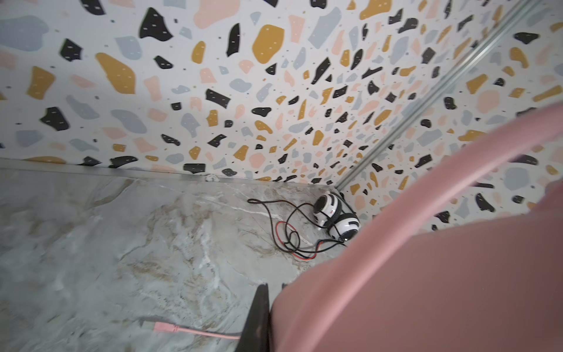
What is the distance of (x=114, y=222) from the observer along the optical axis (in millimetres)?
350

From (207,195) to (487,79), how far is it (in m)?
0.891

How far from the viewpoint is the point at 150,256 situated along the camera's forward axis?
34.9cm

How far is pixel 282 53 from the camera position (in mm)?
395

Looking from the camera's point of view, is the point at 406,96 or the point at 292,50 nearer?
the point at 292,50

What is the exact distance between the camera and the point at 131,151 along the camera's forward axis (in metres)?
0.417

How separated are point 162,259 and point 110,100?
0.886ft

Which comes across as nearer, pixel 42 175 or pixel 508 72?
pixel 42 175

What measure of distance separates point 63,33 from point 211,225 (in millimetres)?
355

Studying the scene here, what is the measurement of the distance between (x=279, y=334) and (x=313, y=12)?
45.6 centimetres

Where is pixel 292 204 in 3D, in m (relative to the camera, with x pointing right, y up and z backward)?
(0.049, -0.059, -0.655)

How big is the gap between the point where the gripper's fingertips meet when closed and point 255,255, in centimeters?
38.8

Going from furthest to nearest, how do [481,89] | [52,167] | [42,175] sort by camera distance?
[481,89] → [52,167] → [42,175]

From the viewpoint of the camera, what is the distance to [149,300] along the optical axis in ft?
1.023

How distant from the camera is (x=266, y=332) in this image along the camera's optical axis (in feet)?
0.223

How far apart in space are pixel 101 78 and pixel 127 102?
45 millimetres

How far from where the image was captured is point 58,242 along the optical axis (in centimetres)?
29.5

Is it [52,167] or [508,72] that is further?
[508,72]

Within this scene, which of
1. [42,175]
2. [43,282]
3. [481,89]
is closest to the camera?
[43,282]

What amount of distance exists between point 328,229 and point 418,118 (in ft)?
1.683

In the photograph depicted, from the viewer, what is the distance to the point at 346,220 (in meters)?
0.610

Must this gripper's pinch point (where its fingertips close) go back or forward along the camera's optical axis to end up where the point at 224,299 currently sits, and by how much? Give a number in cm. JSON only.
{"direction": "forward", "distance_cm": 27.8}

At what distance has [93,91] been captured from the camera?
31.6 centimetres

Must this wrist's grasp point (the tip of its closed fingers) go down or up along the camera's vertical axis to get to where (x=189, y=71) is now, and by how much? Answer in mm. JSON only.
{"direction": "up", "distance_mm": 239}

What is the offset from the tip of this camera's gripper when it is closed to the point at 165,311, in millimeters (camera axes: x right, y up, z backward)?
(-177, -136, -220)

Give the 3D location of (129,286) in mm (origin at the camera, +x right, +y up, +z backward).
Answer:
(-231, -147, -309)

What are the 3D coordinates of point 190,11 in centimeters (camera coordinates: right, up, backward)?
(-13.0, 23.9, -29.3)
